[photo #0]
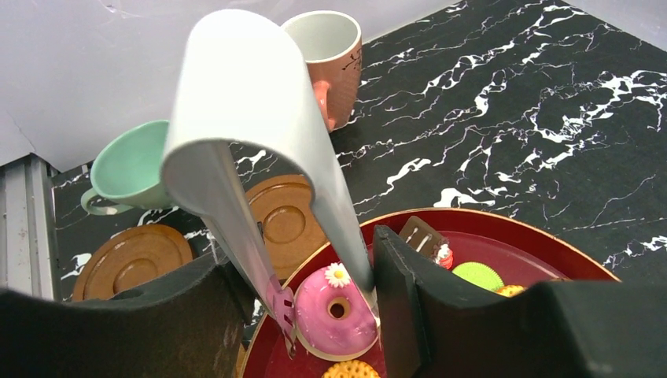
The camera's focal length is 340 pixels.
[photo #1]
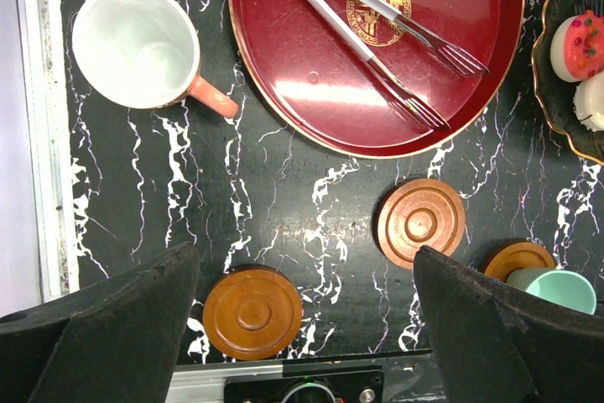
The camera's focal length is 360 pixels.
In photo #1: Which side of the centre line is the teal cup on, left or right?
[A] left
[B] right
B

